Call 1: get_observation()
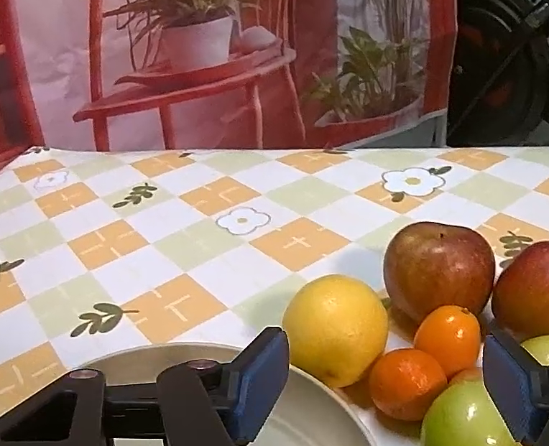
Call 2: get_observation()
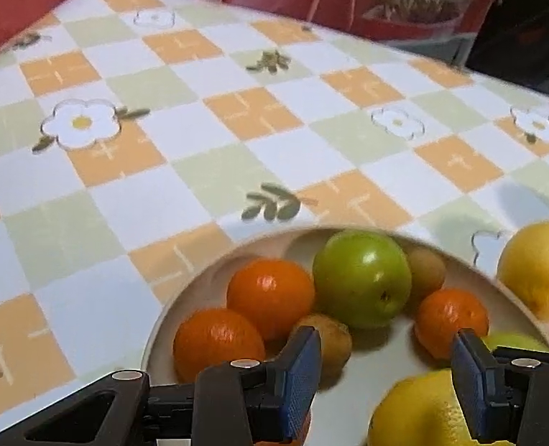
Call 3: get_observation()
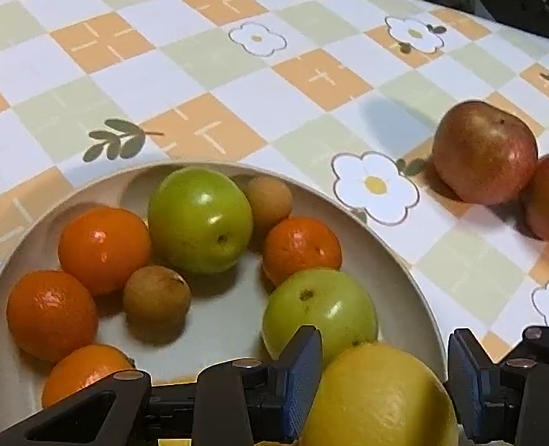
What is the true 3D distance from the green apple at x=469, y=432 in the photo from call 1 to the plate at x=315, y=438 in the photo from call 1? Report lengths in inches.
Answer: 3 in.
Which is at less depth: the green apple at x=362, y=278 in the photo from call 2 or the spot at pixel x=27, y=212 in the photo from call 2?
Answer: The green apple at x=362, y=278 in the photo from call 2.
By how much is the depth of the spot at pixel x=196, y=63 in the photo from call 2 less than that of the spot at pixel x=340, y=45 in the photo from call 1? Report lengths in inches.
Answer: 27 in.
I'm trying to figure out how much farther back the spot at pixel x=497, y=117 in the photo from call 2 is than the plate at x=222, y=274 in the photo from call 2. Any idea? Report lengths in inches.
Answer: 8 in.
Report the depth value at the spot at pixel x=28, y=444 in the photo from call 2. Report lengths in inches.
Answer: 3 in.
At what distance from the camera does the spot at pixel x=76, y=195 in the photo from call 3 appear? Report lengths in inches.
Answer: 9 in.
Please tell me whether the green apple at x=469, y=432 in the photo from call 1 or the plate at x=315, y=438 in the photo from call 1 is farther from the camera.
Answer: The plate.
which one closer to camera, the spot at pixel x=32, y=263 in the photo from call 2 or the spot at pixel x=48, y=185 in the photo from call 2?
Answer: The spot at pixel x=32, y=263 in the photo from call 2.
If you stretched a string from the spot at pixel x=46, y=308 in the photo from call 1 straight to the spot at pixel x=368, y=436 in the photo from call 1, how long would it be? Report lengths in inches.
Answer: 10 in.
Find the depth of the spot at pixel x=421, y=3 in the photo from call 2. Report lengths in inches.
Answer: 45 in.
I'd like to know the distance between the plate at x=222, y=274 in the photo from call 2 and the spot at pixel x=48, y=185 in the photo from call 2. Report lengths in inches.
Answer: 5 in.
